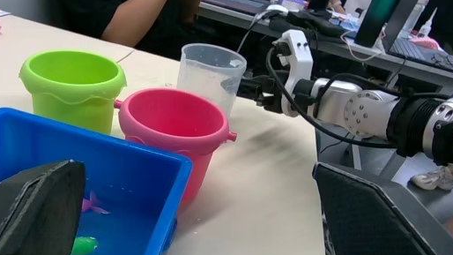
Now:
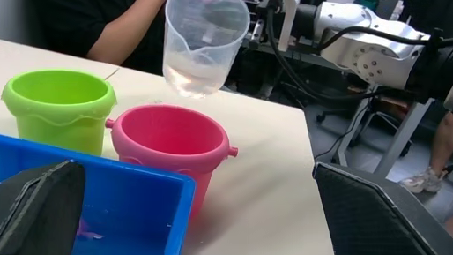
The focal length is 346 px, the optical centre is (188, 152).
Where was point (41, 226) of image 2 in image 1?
on the gripper
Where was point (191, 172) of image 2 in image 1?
[190, 153]
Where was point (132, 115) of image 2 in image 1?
[139, 97]
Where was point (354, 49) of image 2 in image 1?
moved
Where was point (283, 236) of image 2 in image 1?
[277, 220]
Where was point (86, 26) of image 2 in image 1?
[104, 7]
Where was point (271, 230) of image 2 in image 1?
[265, 214]
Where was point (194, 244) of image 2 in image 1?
[191, 222]
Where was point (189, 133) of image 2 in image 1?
[193, 117]
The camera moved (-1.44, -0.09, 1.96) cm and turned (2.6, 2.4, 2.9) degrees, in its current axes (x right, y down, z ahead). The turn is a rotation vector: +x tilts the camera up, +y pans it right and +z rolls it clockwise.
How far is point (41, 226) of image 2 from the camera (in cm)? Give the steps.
Same point in image 1: it moves with the camera, so can't triangulate
Estimated depth ~ 6.8 cm
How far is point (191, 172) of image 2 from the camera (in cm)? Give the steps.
Same point in image 1: (190, 153)
Lens distortion: small
Without the rotation = (190, 153) rotated by (-2.6, -2.4, -2.9) degrees = (176, 169)
Disparity in x = 176 - 191 = -15 px
Pixels from centre = 176 - 188 = -12 px
Depth = (focal length * move right - pixels from centre * move ahead) / disparity = (346 * (-1.44) - (-12) * 1.96) / (-15) = (-498.24 - (-23.52)) / (-15) = -474.72 / (-15) = 31.6 cm
